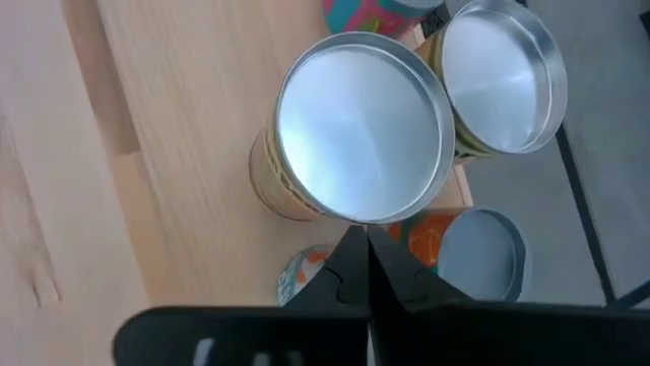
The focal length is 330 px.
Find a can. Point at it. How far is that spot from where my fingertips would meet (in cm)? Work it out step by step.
Where the fingertips would meet: pixel (360, 241), depth ≈ 10.9 cm
Can: pixel (352, 148), depth ≈ 10.8 cm
Ahead = object depth − fingertip depth = 10.8 − 10.9 = -0.1 cm
Right of the fingertips ≈ -0.3 cm
Down from the fingertips ≈ -3.0 cm
Distance = √(ahead² + right² + down²) = √((-0.1)² + (-0.3)² + (-3.0)²) = 3.0 cm
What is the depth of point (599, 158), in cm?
151.7
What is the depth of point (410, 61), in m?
0.114
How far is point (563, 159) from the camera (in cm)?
143.8
